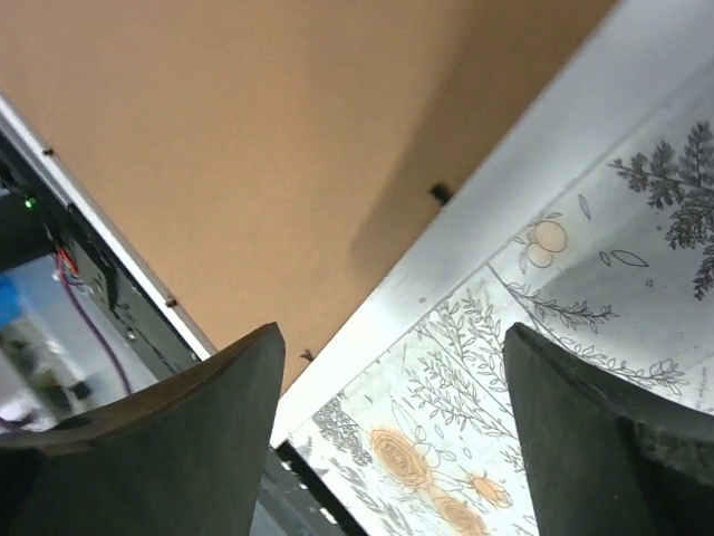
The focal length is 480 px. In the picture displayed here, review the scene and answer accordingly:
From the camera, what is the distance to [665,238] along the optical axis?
11.4 cm

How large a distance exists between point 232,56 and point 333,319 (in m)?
0.101

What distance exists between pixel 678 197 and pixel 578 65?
42 millimetres

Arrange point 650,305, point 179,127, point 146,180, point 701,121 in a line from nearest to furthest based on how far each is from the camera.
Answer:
1. point 701,121
2. point 650,305
3. point 179,127
4. point 146,180

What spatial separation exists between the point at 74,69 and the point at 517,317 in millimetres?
242

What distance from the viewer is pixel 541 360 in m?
0.107

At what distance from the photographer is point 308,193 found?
0.168 m

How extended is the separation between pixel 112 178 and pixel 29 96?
0.276ft

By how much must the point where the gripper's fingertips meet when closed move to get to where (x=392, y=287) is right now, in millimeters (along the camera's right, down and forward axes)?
(1, -14, 9)

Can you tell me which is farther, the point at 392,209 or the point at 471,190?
the point at 392,209

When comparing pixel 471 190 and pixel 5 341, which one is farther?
pixel 5 341

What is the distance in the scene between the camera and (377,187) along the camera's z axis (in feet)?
0.473

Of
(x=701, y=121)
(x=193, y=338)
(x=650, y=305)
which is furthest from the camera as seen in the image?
(x=193, y=338)

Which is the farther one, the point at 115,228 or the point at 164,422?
the point at 115,228

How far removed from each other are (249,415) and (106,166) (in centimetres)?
21.7

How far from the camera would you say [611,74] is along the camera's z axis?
94 millimetres

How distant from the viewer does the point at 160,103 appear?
207 millimetres

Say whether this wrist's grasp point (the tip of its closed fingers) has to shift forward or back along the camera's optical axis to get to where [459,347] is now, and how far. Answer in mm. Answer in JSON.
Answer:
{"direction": "forward", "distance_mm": 34}

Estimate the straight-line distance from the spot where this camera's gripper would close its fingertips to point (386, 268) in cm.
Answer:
2.2

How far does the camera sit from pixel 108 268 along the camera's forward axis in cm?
42.9

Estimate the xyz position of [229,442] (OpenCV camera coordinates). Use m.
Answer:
(-0.027, 0.037, 0.105)

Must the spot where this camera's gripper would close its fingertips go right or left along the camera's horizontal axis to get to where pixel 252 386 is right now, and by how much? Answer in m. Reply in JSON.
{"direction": "left", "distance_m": 0.037}

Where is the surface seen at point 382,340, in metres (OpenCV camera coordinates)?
(0.009, 0.026, 0.175)

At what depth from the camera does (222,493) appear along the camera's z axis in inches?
3.97

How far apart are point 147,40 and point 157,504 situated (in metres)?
0.177

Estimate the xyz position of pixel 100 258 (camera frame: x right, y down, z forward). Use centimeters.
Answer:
(-21.9, -0.8, 43.1)

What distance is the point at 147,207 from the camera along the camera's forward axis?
10.47 inches
